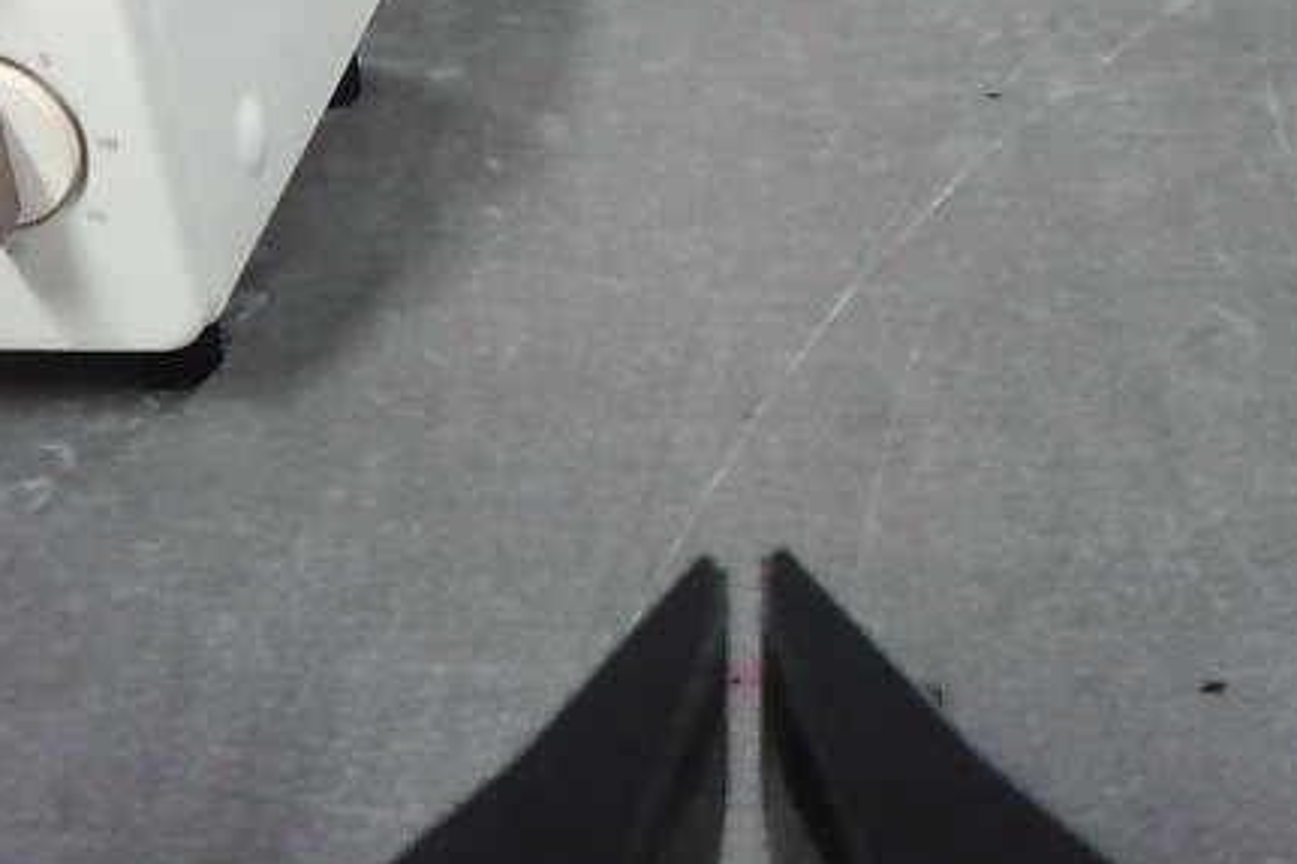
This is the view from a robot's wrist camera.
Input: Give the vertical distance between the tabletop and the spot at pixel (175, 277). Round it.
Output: 0.05 meters
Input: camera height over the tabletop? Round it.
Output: 0.21 meters
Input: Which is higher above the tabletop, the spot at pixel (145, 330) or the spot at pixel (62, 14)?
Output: the spot at pixel (62, 14)
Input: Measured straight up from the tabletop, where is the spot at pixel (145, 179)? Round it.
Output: 0.07 meters
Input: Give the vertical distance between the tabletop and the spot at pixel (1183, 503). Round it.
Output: 0.00 meters
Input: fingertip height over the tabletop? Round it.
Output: 0.11 meters
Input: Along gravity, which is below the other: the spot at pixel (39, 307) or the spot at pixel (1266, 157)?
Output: the spot at pixel (1266, 157)
